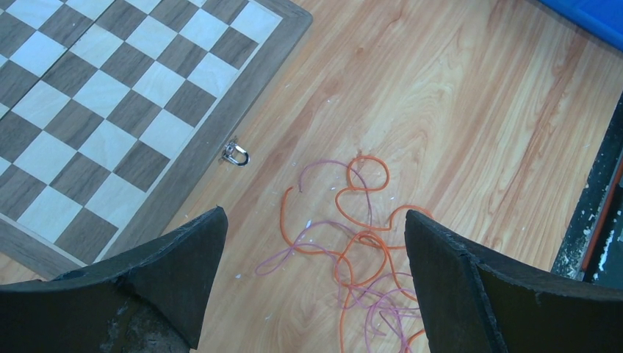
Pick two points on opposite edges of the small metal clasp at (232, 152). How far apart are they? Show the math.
Actual size ≈ 2.4 cm
Edge pixels: (227, 144), (243, 166)
Size in pixels = √((243 − 227)² + (166 − 144)²) = 27 px
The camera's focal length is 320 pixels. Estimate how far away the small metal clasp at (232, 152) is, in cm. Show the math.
Distance = focal length × actual size / size in pixels = 320 × 2.4 / 27 = 28.4 cm
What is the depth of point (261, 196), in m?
0.270
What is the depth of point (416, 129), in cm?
30.3
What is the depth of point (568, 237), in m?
0.301
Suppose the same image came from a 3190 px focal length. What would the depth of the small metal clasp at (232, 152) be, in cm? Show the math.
Distance = focal length × actual size / size in pixels = 3190 × 2.4 / 27 = 283.6 cm
